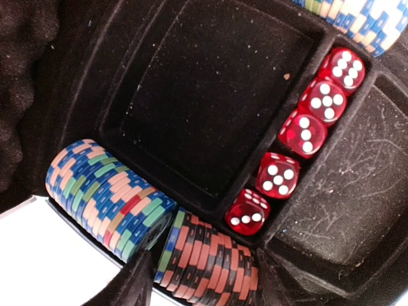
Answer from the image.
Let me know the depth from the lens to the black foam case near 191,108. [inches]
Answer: Approx. 4.1 inches
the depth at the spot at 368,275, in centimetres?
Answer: Approx. 8.3 centimetres
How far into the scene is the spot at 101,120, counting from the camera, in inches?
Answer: Approx. 3.9 inches
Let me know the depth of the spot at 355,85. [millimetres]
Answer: Approx. 70 millimetres
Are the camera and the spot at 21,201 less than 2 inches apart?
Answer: No
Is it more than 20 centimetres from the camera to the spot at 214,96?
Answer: No
